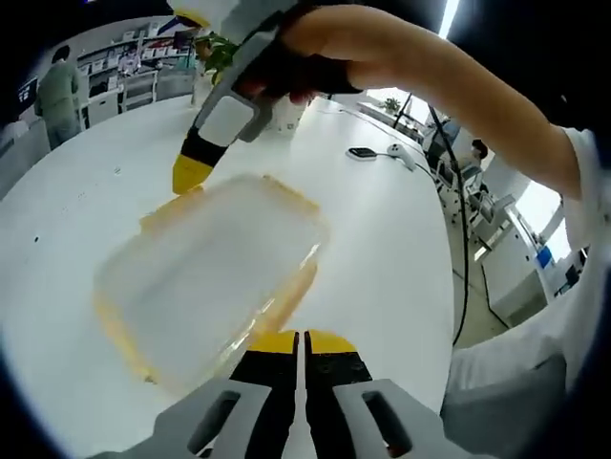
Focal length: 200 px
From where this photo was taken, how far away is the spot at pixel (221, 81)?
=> approximately 7 centimeters
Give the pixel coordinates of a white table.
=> (382, 249)
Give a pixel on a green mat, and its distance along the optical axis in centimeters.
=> I can't tell, because I don't see any green mat.
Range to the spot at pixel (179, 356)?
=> approximately 12 centimeters
